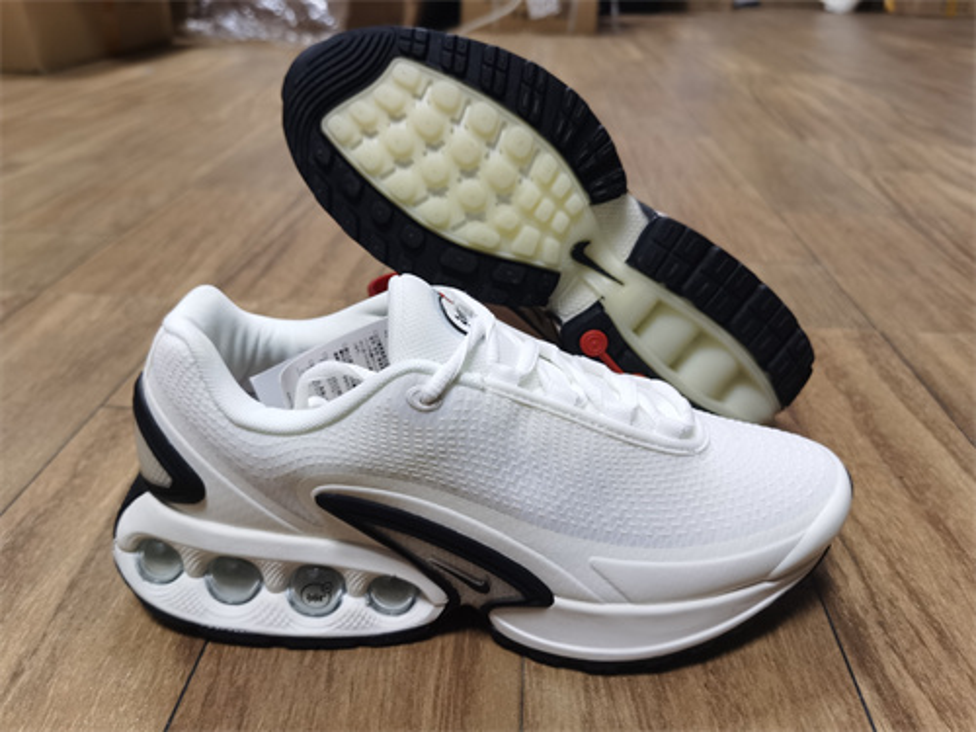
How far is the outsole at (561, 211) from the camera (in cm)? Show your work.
Edge pixels: (280, 97), (809, 341)
Actual size parallel to the image plane ~ 31.2 cm
Apparent size = sqrt((809 - 280)**2 + (341 - 97)**2) = 583 px
Focal length ~ 760 px
Distance = focal length * actual size / apparent size = 760 * 31.2 / 583 = 40.7 cm
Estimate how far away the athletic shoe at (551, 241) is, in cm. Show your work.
Edge pixels: (280, 97), (809, 341)
Actual size parallel to the image plane ~ 31.2 cm
Apparent size = sqrt((809 - 280)**2 + (341 - 97)**2) = 583 px
Distance = focal length * actual size / apparent size = 760 * 31.2 / 583 = 40.7 cm
